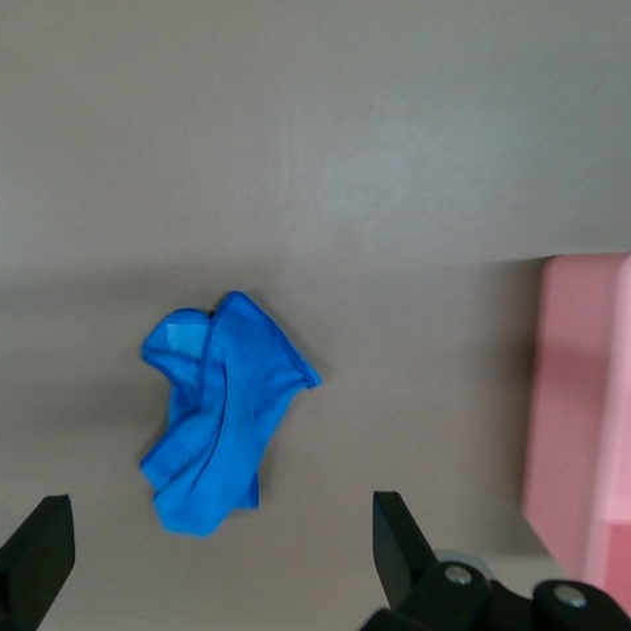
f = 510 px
The lateral shift required before the jaws line up with the pink bin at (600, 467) is 223 mm right.
The pink bin lies ahead of the gripper tips, along the gripper axis, by 139 mm.
Looking through the camera, the cloth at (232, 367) is about 370 mm away.
